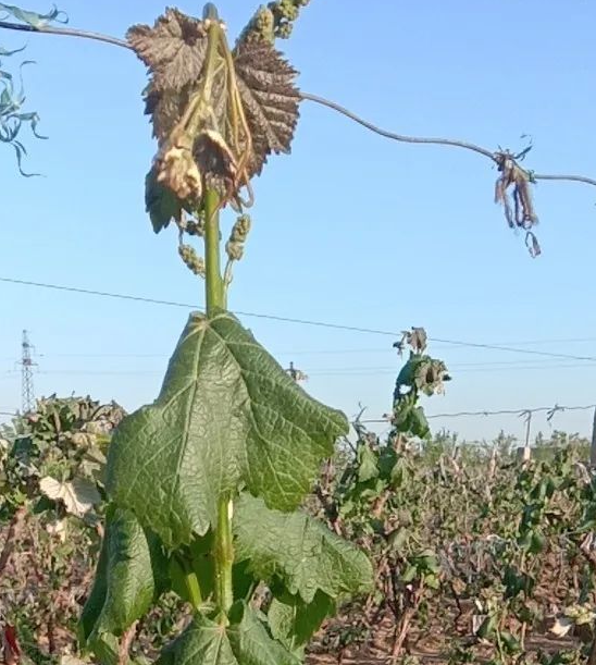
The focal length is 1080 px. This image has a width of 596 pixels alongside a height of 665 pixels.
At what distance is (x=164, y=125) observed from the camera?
1.38m

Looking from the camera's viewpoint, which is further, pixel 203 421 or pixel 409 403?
pixel 409 403

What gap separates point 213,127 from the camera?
1.32 metres

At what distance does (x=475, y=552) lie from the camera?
27.8 feet

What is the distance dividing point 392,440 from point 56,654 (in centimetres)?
186

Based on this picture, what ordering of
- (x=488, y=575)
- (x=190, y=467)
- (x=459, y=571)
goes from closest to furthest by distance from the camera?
(x=190, y=467) → (x=488, y=575) → (x=459, y=571)

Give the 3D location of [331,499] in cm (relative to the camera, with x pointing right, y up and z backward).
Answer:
(18, -88, -570)

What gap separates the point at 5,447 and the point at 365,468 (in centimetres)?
163

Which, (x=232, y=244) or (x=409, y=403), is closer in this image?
(x=232, y=244)

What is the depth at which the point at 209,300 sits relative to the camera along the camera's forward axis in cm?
142

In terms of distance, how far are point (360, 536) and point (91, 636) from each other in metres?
5.79

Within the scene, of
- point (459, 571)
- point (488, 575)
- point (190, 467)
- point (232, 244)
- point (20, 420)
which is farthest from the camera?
point (459, 571)

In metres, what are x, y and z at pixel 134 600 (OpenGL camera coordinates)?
(-0.23, -0.37, -1.49)

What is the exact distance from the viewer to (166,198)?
1393 mm

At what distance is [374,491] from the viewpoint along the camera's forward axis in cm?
511

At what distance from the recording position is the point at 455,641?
6.60 m

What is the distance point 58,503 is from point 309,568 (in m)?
2.25

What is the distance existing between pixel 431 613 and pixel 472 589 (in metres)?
2.11

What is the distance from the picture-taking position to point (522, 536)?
5.57m

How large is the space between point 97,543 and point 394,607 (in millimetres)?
3030

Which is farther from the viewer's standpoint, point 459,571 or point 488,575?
point 459,571

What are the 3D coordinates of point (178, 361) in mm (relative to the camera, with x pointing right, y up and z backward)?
(-147, -36, -1332)

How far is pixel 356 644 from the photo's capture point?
28.2ft
